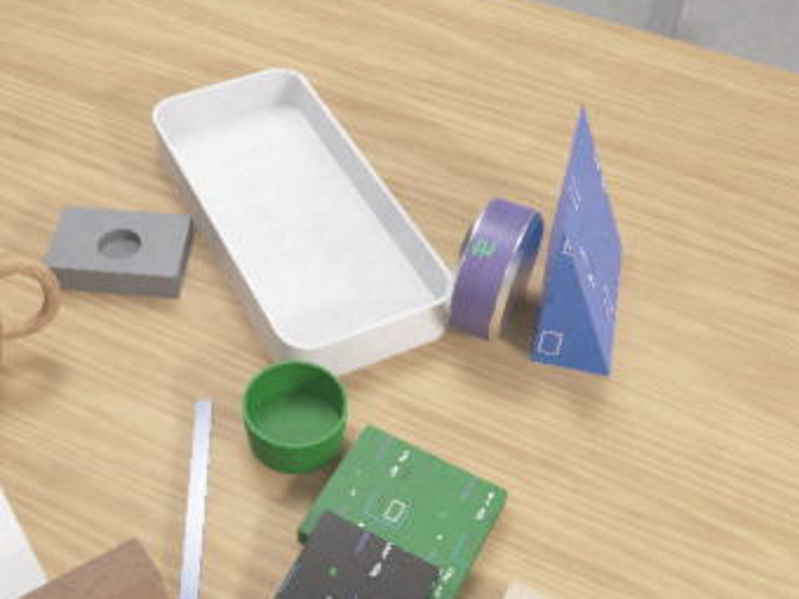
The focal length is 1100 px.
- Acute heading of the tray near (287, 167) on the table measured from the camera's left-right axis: 62°
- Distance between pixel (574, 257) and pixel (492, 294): 51 millimeters
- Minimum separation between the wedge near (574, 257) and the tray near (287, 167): 54 millimeters
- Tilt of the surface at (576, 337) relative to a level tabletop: 90°
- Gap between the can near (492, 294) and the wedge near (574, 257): 7 millimeters
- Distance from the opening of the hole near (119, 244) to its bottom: 10 millimeters
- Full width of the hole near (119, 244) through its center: 28 millimeters
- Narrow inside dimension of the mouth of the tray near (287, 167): 112 millimeters
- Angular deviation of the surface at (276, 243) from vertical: 90°
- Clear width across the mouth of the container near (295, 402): 56 millimeters
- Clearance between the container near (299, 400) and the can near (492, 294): 79 millimeters
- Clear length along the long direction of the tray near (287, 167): 249 millimeters
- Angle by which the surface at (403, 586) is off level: 11°
